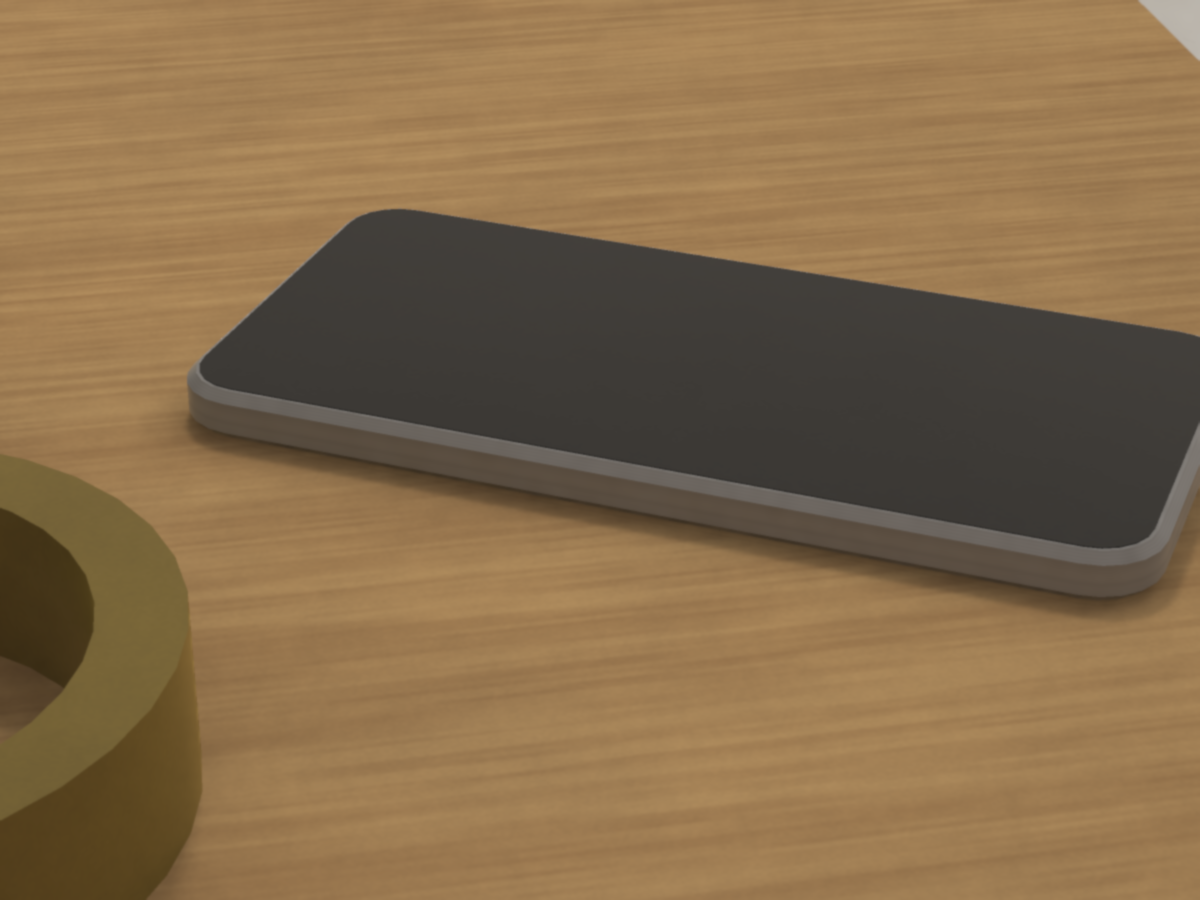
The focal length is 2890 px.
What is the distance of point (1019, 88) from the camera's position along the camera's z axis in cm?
56.0

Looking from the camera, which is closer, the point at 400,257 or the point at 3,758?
the point at 3,758

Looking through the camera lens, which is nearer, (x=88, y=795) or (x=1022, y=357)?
(x=88, y=795)

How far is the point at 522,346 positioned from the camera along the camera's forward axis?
0.447 meters

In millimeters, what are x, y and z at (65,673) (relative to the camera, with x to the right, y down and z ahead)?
(-70, 29, 377)

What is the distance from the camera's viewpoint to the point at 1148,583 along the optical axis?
398 mm

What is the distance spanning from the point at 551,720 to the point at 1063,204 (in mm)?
183

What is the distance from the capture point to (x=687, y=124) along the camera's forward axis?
54.5cm

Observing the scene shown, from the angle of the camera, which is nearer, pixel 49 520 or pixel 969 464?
pixel 49 520

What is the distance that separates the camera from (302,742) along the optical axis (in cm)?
36.9

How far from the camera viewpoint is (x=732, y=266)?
1.548ft

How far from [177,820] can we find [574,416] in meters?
0.106

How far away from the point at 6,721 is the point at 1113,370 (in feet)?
0.574

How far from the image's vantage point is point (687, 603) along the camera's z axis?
0.398m

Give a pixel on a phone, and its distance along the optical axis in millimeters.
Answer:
(728, 398), 432 millimeters

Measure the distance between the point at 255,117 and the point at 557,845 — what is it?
23.5 cm

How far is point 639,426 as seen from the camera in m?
0.425

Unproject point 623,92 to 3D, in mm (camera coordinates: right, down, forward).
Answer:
(5, -69, 559)
